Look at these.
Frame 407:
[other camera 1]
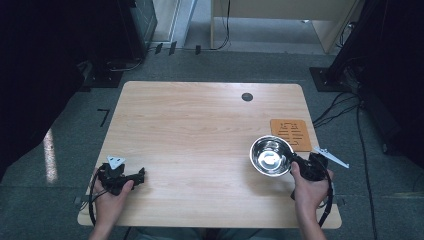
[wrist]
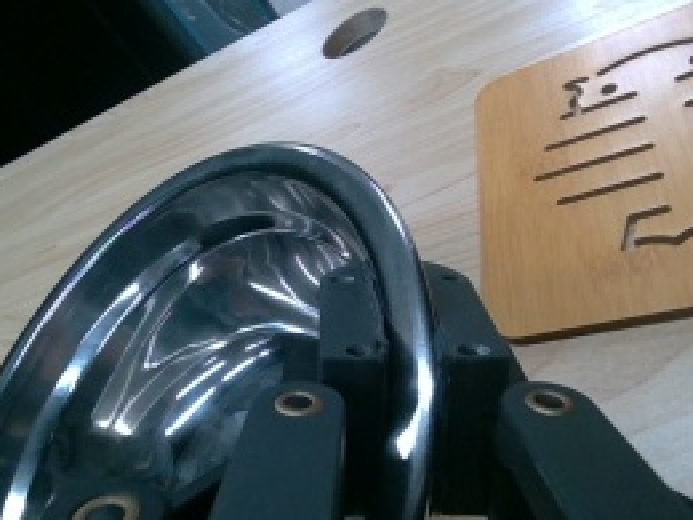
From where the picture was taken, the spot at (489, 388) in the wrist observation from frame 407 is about three inches away.
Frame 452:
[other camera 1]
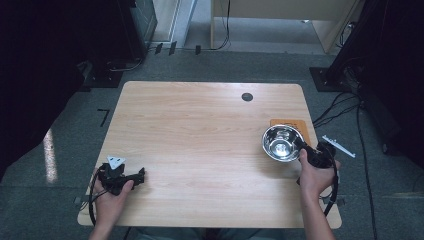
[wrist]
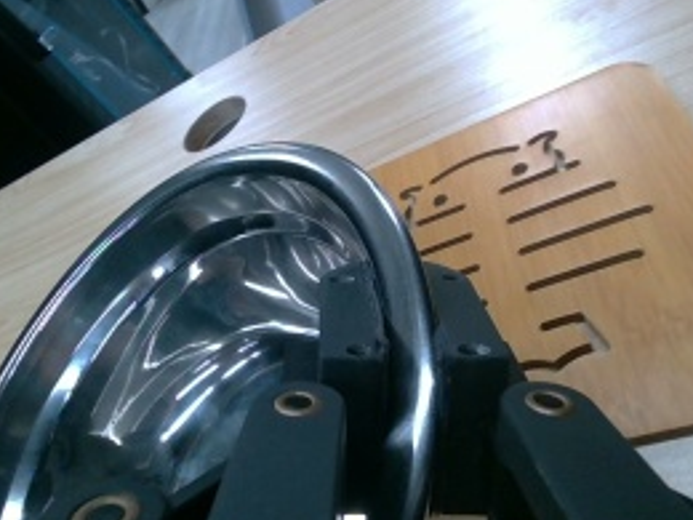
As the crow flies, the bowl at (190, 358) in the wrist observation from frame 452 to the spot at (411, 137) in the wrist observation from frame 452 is six inches.
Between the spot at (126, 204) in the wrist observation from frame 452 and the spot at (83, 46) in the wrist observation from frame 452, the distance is sixty-three inches.
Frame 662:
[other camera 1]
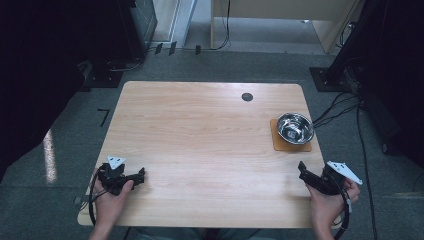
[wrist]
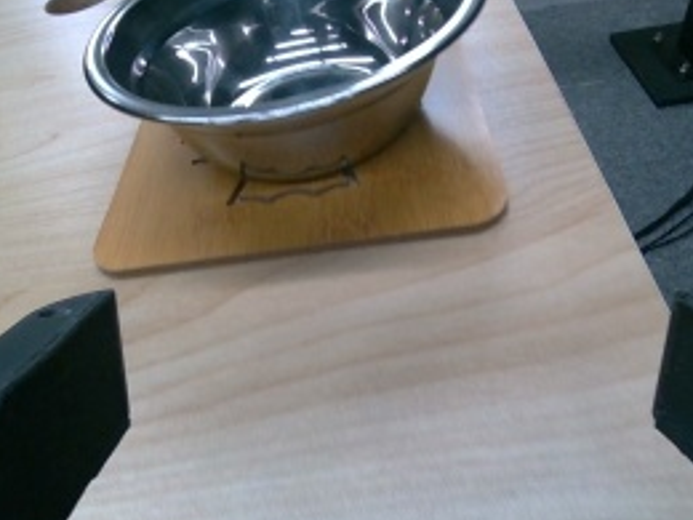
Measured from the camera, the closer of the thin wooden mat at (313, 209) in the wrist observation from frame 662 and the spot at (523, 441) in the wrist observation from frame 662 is the spot at (523, 441) in the wrist observation from frame 662.
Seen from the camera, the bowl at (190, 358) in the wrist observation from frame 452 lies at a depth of seven inches.
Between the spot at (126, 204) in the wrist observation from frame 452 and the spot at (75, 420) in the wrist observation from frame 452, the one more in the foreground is the spot at (75, 420) in the wrist observation from frame 452.
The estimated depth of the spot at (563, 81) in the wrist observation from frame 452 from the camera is nine inches.
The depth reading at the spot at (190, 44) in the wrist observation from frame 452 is ninety-seven inches.
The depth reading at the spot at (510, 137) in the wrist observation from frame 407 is ten inches.
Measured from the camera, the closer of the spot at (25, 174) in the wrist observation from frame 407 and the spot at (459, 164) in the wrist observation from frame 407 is the spot at (459, 164) in the wrist observation from frame 407.
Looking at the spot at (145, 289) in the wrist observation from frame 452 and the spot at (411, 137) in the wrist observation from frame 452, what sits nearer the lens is the spot at (145, 289) in the wrist observation from frame 452.
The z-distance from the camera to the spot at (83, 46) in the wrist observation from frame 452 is sixty-eight inches.
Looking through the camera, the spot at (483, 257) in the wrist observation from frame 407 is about eight inches away.
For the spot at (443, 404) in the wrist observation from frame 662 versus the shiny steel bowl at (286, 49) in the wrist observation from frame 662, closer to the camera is the spot at (443, 404) in the wrist observation from frame 662.
